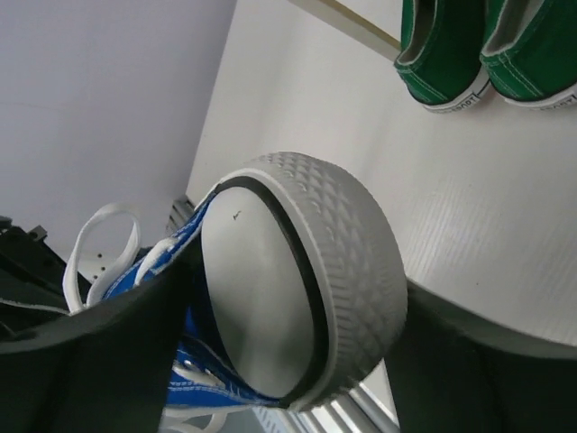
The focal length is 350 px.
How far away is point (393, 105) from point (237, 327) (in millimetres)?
334

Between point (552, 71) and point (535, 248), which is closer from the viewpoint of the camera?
point (552, 71)

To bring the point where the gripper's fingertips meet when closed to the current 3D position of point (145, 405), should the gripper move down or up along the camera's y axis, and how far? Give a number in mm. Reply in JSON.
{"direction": "down", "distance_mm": 31}

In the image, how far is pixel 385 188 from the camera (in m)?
0.37

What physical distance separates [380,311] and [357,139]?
13.66 inches

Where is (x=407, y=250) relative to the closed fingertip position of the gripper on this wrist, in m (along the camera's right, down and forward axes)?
(0.118, 0.009, 0.188)

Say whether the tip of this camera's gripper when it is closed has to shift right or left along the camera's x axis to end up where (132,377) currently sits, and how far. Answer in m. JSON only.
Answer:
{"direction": "left", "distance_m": 0.036}

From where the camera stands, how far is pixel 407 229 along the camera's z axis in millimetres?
340

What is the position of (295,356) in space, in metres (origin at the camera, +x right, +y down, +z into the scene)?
(0.002, 0.036, 0.092)

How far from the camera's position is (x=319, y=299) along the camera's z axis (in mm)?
85

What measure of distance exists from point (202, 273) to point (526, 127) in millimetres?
272

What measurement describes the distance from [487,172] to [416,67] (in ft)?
0.37

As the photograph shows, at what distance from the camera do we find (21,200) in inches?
29.30

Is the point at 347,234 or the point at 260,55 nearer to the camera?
the point at 347,234

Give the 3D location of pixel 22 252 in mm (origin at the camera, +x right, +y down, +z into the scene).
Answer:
(-193, 24, 253)

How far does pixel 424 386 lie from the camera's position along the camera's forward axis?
89 millimetres

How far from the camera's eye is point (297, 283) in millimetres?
87

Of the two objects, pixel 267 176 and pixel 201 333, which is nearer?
pixel 267 176

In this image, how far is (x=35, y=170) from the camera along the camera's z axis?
73.7cm

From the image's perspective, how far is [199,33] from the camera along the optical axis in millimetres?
800

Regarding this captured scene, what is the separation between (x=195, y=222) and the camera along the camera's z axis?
12.4 cm

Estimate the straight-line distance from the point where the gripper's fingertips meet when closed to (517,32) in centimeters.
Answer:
17.8

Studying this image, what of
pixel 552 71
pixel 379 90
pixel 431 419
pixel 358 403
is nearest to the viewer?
pixel 431 419

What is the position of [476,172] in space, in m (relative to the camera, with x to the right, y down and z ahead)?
(0.157, -0.039, 0.294)

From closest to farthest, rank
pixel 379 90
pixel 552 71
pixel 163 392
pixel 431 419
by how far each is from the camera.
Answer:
pixel 431 419 < pixel 163 392 < pixel 552 71 < pixel 379 90

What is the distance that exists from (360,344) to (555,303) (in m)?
0.22

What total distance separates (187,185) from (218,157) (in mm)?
227
